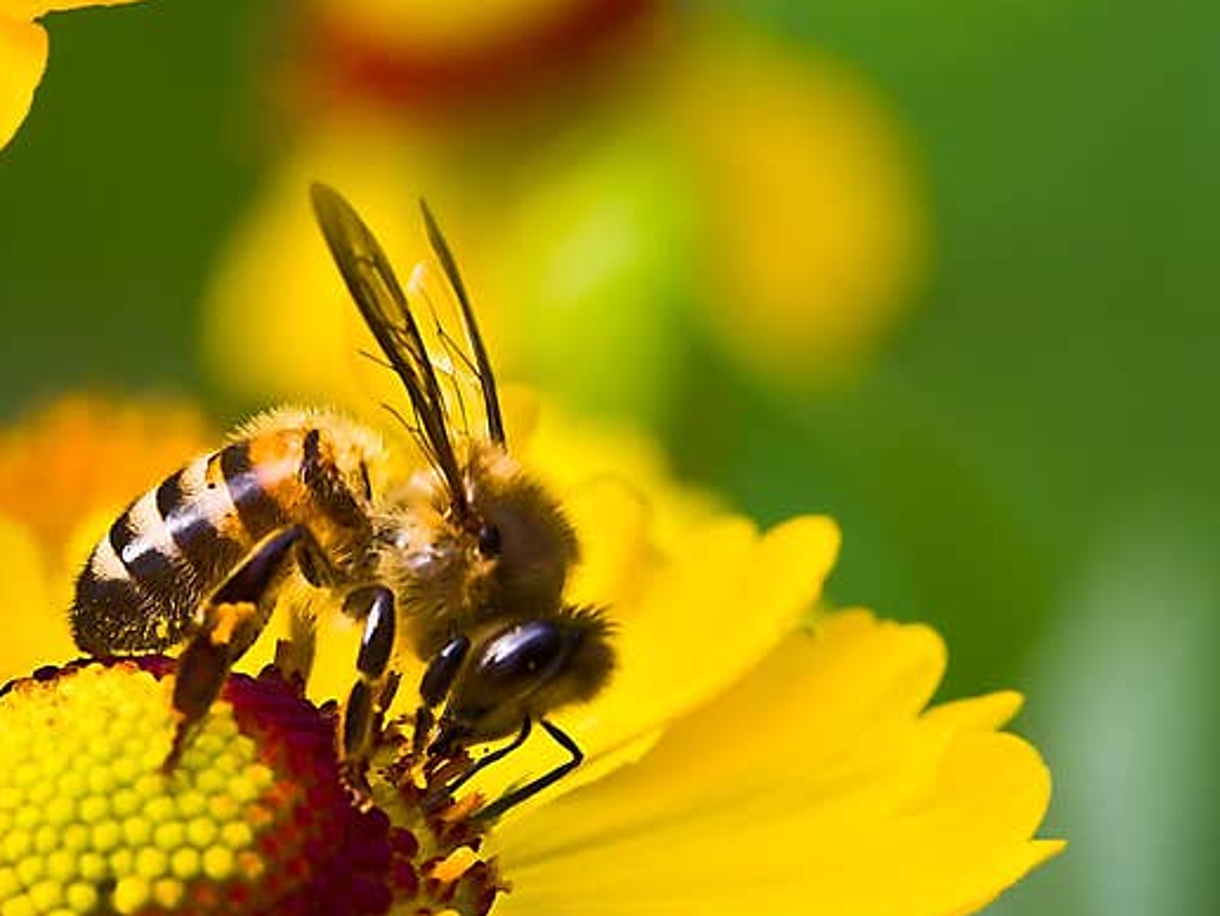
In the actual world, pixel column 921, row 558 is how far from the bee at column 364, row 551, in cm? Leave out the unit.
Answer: 2.6
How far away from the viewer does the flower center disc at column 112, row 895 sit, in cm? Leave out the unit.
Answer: 11.3
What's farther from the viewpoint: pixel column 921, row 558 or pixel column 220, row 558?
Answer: pixel column 921, row 558
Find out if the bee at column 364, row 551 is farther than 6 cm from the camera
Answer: yep
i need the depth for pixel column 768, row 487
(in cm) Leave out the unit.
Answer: 16.1
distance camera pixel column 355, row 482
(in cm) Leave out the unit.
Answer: 13.0
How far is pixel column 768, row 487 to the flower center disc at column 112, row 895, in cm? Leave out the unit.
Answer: 5.3
